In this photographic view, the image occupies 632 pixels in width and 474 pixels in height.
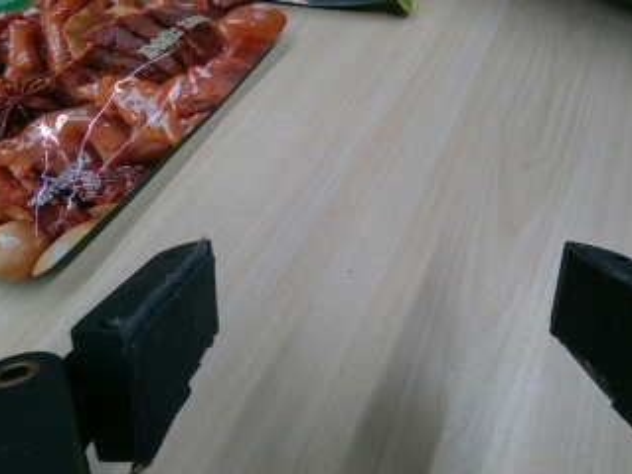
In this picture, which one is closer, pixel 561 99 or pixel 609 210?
pixel 609 210

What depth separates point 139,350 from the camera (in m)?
0.064

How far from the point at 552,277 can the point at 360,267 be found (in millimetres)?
72

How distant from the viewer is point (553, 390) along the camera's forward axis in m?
0.132

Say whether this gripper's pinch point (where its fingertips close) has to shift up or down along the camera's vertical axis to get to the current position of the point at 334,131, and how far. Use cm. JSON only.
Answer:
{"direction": "up", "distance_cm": 5.3}

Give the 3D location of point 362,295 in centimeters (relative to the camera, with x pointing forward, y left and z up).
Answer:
(14.5, -1.6, -2.0)

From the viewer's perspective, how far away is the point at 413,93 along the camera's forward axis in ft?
0.651

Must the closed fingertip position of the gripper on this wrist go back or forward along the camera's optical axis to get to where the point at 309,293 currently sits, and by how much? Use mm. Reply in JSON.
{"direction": "forward", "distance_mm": 32}

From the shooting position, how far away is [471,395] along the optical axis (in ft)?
0.426

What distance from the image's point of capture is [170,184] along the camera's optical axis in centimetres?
16.3

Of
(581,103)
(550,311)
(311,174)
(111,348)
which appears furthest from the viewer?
(581,103)

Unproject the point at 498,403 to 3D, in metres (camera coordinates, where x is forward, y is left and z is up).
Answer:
(0.129, -0.057, -0.052)

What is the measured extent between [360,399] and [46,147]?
0.136 metres

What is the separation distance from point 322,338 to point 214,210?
2.42 inches

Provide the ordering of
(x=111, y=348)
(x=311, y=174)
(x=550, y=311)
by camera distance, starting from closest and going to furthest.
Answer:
(x=111, y=348) → (x=550, y=311) → (x=311, y=174)

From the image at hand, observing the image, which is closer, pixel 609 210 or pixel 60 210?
pixel 60 210

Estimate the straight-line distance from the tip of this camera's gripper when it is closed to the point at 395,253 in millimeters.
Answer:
43

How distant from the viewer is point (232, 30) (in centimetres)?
20.1

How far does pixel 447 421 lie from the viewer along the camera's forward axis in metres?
0.125

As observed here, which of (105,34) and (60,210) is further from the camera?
(105,34)

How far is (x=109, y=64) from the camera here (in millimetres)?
177

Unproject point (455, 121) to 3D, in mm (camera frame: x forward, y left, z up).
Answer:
(191, -64, 53)

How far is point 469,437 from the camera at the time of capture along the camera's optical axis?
0.124 meters

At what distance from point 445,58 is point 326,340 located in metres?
0.160

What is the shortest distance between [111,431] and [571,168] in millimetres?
194

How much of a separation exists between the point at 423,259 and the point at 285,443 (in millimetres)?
76

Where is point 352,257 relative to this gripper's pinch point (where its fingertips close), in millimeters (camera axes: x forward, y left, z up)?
(40, 5, 0)
